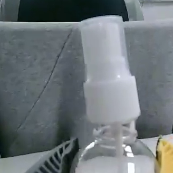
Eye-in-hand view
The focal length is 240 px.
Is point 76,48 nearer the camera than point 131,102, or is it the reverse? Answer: point 131,102
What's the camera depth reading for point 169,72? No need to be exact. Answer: 0.38 meters
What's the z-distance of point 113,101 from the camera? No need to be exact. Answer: 0.10 meters
